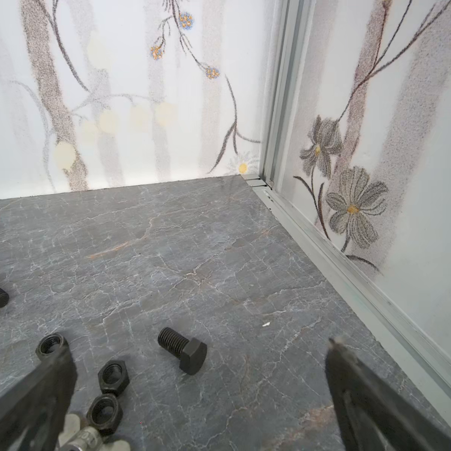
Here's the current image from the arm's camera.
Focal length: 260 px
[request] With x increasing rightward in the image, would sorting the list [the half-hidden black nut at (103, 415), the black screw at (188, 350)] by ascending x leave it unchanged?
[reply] Yes
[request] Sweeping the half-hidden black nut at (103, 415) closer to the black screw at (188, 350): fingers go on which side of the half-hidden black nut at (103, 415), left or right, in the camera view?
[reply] Left
